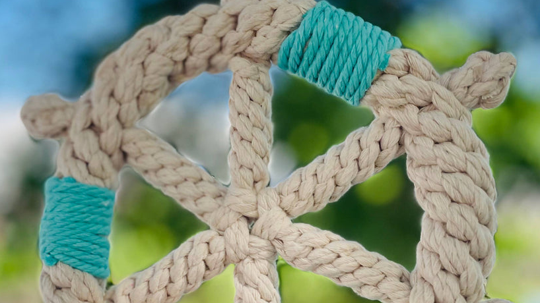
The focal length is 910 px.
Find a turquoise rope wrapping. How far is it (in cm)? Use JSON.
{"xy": [337, 51], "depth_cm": 25.8}
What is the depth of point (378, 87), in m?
0.256
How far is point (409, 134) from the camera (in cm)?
25.5
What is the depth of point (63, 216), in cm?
26.8
